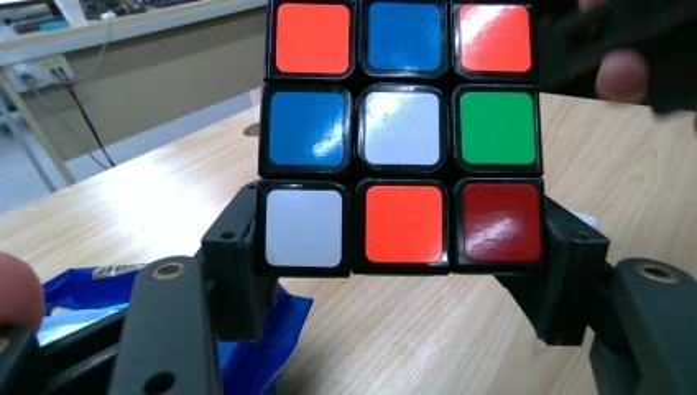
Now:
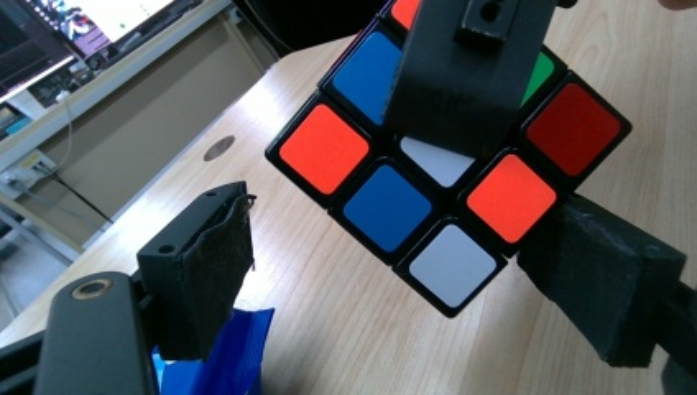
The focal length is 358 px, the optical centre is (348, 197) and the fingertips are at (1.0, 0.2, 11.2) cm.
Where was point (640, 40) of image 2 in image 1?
[682, 186]
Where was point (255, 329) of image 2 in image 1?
[292, 313]
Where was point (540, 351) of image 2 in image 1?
out of view
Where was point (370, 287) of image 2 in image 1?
[395, 311]
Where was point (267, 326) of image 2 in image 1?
[304, 313]
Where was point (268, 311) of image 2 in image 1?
[307, 301]
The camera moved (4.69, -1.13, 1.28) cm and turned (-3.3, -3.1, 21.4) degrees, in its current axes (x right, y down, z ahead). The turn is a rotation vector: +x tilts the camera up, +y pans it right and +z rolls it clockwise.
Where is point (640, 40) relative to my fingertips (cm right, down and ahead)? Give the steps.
Same point in image 1: (682, 186)
Lens distortion: small
Corrected for the turn = (682, 186) rotated by (3.3, 3.1, -21.4) degrees = (691, 31)
Disparity in x = 691 - 640 = 51 px
Pixels from centre = 691 - 348 = 343 px
Depth = (focal length · move right - pixels from centre · move ahead) / disparity = (358 · 4.69 - 343 · 1.28) / 51 = (1679.02 - 439.04) / 51 = 1239.98 / 51 = 24.3 cm
Right of the camera ≈ 20.0 cm
Down from the camera ≈ -10.8 cm
Offset = (right, down, depth) - fingertips = (20.0, -10.8, 24.3) - (1.0, 0.2, 11.2) = (19.0, -11.0, 13.1) cm
Would the fingertips close on that exact spot? no
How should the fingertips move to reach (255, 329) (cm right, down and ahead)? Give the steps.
Same point in image 1: (292, 313)
Lens distortion: small
Corrected for the turn = (292, 313) rotated by (3.3, 3.1, -21.4) degrees = (353, 299)
Disparity in x = 353 - 255 = 98 px
Pixels from centre = 353 - 348 = 5 px
Depth = (focal length · move right - pixels from centre · move ahead) / disparity = (358 · 4.69 - 5 · 1.28) / 98 = (1679.02 - 6.4) / 98 = 1672.62 / 98 = 17.1 cm
Right of the camera = (x - centre x) · depth / focal length = (255 - 348) · 17.1 / 358 = -4.4 cm
Down from the camera = (y - centre y) · depth / focal length = (329 - 197) · 17.1 / 358 = 6.3 cm
Offset = (right, down, depth) - fingertips = (-4.4, 6.3, 17.1) - (1.0, 0.2, 11.2) = (-5.4, 6.1, 5.9) cm
Would the fingertips close on that exact spot? no
